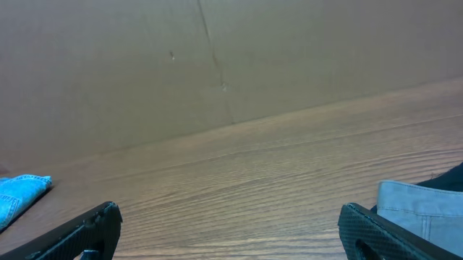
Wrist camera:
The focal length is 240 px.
**Question:** In this wrist-cam shot, is the grey clothes at column 419, row 206 right of the fingers? True or false?
**Answer:** True.

**Question:** What's the forward offset of the grey clothes at column 419, row 206 from the fingertips along the tool axis?
**Answer:** 127 millimeters.

